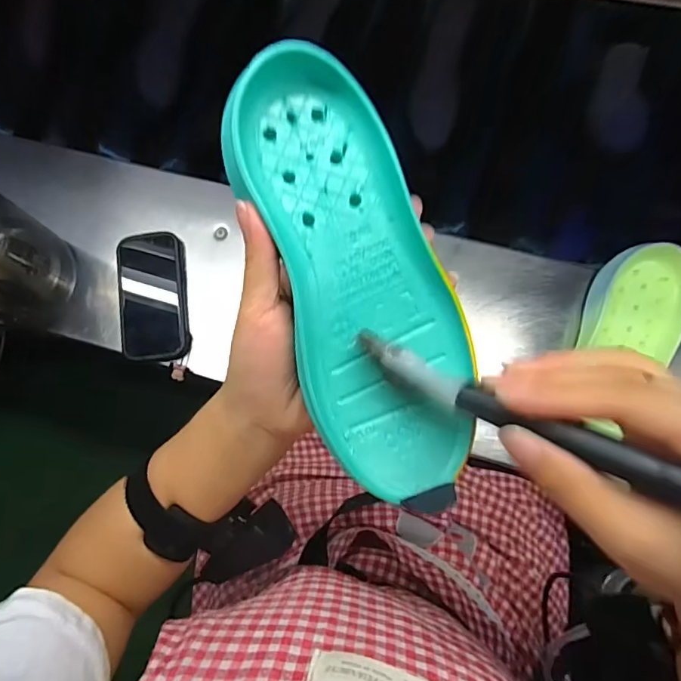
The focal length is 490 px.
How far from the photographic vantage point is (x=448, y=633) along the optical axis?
278 millimetres

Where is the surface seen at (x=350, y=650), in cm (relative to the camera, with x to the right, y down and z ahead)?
(0.5, 15.0, 22.7)

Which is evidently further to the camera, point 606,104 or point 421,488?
point 606,104

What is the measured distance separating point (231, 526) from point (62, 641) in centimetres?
11.1

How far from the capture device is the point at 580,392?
18.4 centimetres

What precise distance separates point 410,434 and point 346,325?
0.062m

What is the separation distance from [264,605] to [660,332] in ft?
1.602

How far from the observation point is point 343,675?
205mm

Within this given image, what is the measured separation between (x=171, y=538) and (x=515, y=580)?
1.211 ft

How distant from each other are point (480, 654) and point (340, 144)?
0.927ft

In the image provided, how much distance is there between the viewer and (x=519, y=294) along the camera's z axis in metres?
0.595

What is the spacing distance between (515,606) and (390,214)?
1.375 ft

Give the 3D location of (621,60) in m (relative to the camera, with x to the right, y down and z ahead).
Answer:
(0.330, -0.330, 0.654)

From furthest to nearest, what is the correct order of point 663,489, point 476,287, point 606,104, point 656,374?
1. point 606,104
2. point 476,287
3. point 656,374
4. point 663,489

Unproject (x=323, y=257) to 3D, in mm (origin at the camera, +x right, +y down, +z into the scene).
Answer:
(-9, -39, 239)

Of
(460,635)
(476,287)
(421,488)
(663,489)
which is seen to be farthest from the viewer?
(476,287)

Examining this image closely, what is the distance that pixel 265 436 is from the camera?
26.1 cm

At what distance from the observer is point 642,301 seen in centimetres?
55.6

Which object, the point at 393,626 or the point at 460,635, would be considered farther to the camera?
the point at 460,635

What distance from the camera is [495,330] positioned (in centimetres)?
58.9

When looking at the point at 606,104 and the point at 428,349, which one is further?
the point at 606,104

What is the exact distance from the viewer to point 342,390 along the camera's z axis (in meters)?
0.242

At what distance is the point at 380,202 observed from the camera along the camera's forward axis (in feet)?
0.799
